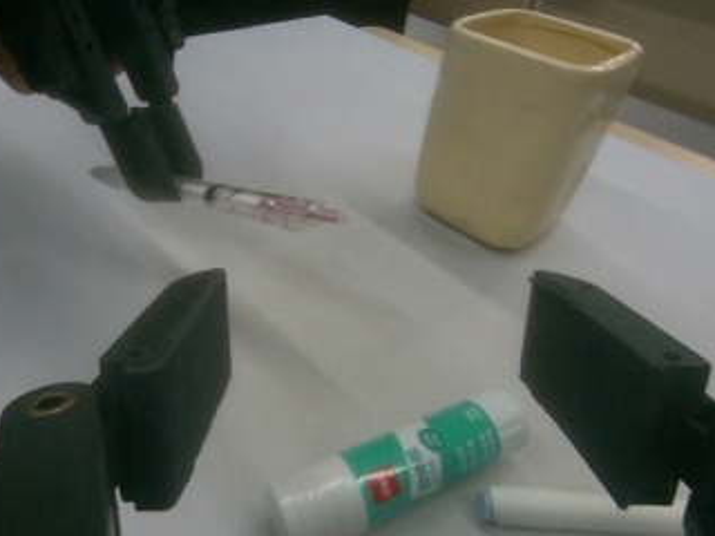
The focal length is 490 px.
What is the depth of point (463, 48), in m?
0.241
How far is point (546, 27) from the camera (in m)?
0.281
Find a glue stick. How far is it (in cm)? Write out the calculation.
Location: (351, 492)
Endpoints: (384, 436), (414, 503)
Apparent size = √((414 − 384)² + (503 − 436)²) = 73 px
Actual size ≈ 2.3 cm
Depth = focal length × actual size ÷ apparent size = 490 × 2.3 ÷ 73 = 15.4 cm
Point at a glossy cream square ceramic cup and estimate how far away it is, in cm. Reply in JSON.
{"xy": [539, 72], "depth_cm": 22.1}
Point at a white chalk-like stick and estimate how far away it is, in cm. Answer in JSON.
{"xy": [512, 508], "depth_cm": 16.7}
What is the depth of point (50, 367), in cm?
20.4
